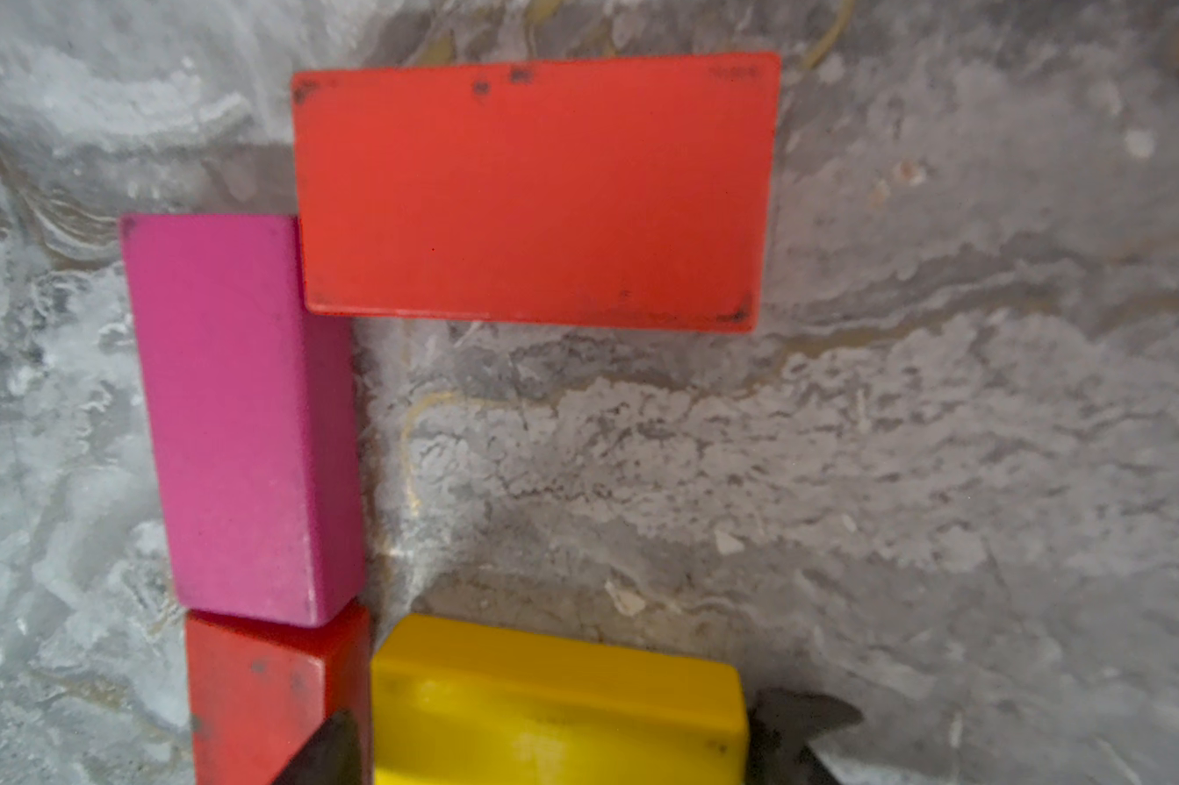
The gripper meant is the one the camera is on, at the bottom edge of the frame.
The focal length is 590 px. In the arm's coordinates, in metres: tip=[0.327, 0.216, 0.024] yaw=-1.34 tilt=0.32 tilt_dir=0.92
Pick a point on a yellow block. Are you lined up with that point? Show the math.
Yellow block: pixel (551, 747)
Where the gripper would land: (560, 746)
Gap right in the picture ≈ 0.000 m
Gap up in the picture ≈ 0.005 m
Picture right, in the arm's axes = (cos(yaw), sin(yaw)) = (cos(-1.34), sin(-1.34)) = (0.229, -0.973)
Picture up, in the arm's axes = (-sin(yaw), cos(yaw)) = (0.973, 0.229)
Move = gap right · picture right + gap up · picture up = 0.000 · (0.229, -0.973) + 0.005 · (0.973, 0.229) = (0.005, 0.001) m
New position = tip + move = (0.327, 0.216) + (0.005, 0.001) = (0.332, 0.217) m
Length of the move = √(0.005² + 0.001²) = 0.005 m
Lined up (within 0.02 m)? 0.005 < 0.02, so yes
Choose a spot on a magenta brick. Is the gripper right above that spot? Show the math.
Magenta brick: pixel (241, 360)
Where the gripper would land: (560, 746)
Gap right in the picture ≈ -0.046 m
Gap up in the picture ≈ 0.058 m
Picture right, in the arm's axes = (cos(yaw), sin(yaw)) = (cos(-1.34), sin(-1.34)) = (0.229, -0.973)
Picture up, in the arm's axes = (-sin(yaw), cos(yaw)) = (0.973, 0.229)
Move = gap right · picture right + gap up · picture up = -0.046 · (0.229, -0.973) + 0.058 · (0.973, 0.229) = (0.046, 0.058) m
New position = tip + move = (0.327, 0.216) + (0.046, 0.058) = (0.373, 0.274) m
Length of the move = √(0.046² + 0.058²) = 0.074 m
Lined up (within 0.02 m)? 0.074 ≥ 0.02, so no
